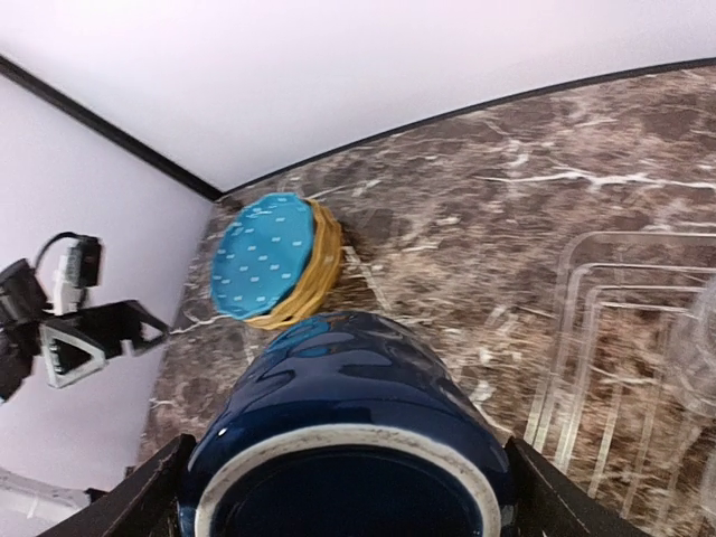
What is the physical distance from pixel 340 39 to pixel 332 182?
0.232 m

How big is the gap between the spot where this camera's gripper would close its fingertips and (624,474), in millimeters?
265

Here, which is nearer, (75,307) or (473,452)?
(473,452)

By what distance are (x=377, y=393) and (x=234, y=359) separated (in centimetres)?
56.7

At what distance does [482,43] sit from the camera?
0.396 metres

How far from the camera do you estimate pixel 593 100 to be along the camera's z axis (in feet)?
1.154

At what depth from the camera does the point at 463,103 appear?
498 millimetres

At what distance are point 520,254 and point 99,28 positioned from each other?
2.351 feet

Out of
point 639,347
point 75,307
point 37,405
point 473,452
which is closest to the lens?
point 473,452

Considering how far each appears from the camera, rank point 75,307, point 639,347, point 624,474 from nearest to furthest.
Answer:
1. point 624,474
2. point 639,347
3. point 75,307

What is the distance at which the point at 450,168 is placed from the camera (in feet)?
1.500

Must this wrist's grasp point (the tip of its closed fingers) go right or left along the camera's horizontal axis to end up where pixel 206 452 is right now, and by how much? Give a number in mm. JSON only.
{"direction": "left", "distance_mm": 30}

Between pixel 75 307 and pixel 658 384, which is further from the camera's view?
pixel 75 307

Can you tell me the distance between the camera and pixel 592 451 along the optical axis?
237mm

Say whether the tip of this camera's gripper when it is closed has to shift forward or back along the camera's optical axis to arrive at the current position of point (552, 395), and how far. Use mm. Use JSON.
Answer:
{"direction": "forward", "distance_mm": 186}

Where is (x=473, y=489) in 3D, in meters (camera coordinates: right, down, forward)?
(0.027, 0.047, 0.069)

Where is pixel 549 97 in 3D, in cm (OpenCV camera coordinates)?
(24.9, -21.0, 39.4)

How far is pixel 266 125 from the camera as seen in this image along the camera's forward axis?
660mm

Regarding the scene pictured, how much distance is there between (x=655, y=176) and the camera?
280 millimetres

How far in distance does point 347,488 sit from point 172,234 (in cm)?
92.2

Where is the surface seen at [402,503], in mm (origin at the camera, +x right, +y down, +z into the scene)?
(12, 49, 70)

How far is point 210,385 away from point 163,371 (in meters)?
0.224

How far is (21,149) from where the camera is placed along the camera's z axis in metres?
0.591

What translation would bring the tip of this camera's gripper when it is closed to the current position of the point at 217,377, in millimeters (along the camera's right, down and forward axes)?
(-220, 131, 513)

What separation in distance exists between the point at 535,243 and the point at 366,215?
0.244 m

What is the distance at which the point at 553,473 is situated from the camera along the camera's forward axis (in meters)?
0.070
